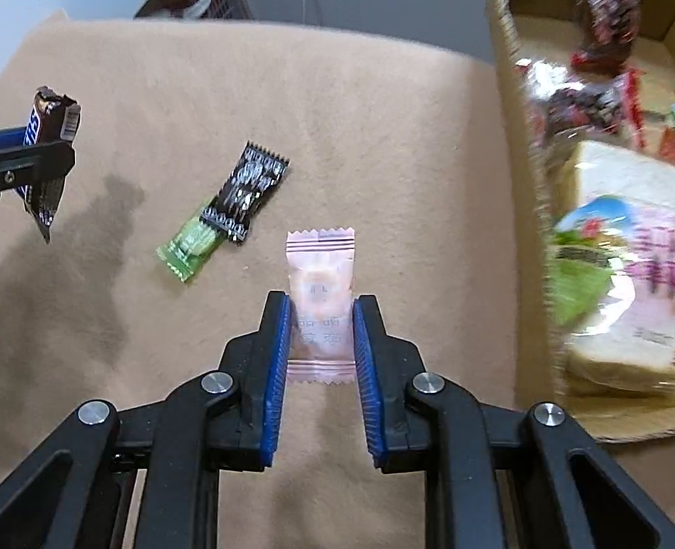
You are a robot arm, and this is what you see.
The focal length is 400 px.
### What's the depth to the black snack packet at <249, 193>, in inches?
7.9

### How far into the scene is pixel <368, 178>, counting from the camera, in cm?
20.3

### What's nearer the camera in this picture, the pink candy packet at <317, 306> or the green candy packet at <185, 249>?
pink candy packet

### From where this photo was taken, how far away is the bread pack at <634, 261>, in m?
0.135

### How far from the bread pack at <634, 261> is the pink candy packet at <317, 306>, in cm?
13.0

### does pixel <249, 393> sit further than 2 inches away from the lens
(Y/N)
Y

